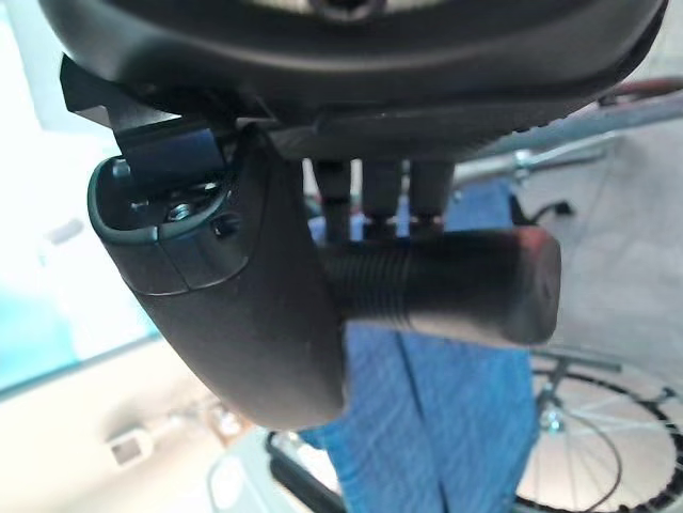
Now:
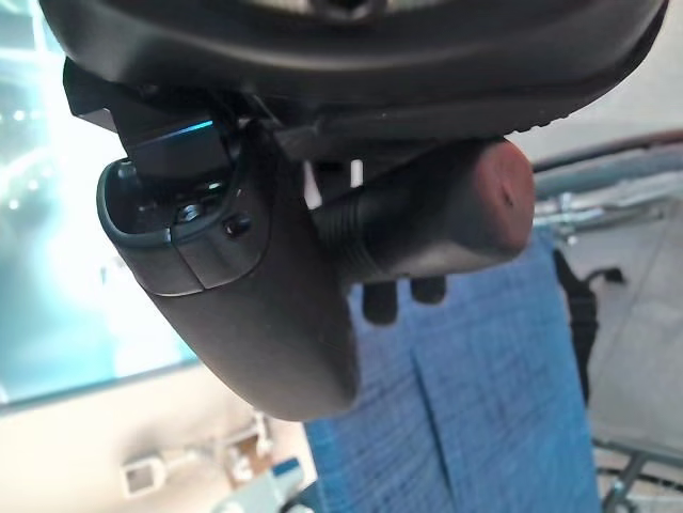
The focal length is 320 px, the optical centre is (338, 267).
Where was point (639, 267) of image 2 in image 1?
[587, 200]
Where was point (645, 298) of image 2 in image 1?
[590, 230]
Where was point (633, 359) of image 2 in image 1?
[579, 285]
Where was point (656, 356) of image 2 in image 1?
[599, 280]
